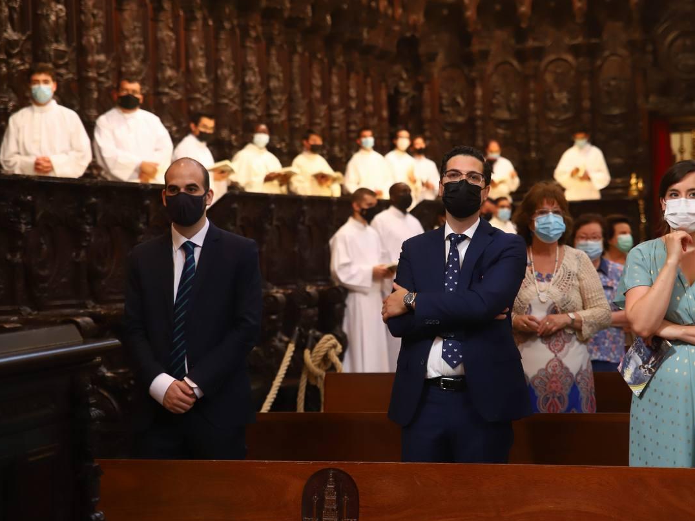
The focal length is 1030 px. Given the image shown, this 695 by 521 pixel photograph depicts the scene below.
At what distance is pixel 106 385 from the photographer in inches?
252

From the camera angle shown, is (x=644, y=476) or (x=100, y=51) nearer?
(x=644, y=476)

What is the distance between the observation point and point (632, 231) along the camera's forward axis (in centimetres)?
1521

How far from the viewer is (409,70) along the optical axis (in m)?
18.3

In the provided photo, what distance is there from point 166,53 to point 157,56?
109mm

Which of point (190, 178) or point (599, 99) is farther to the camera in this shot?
point (599, 99)

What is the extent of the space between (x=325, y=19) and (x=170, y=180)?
11.5 m

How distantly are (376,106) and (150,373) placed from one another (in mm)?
13538

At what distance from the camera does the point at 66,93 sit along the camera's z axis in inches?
405

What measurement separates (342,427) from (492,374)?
5.19ft

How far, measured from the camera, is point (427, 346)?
3623 millimetres

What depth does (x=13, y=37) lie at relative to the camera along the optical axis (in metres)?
9.66

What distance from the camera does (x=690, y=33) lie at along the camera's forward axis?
55.9 feet

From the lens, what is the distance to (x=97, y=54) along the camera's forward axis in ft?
35.1

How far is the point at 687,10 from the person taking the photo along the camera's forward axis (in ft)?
55.8

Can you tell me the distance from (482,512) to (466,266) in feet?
3.01

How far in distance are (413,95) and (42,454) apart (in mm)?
16338

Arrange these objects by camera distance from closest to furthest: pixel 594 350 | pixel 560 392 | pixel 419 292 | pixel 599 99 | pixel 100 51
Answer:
1. pixel 419 292
2. pixel 560 392
3. pixel 594 350
4. pixel 100 51
5. pixel 599 99

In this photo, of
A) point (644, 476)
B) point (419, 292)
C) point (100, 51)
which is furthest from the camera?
point (100, 51)

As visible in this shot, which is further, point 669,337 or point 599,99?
point 599,99

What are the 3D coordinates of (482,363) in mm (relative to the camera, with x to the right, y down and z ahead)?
(467, 358, 3551)

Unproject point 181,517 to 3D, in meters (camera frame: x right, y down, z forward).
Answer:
(-0.55, 0.86, 3.45)

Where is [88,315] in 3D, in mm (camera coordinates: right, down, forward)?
(-1730, 366, 6918)
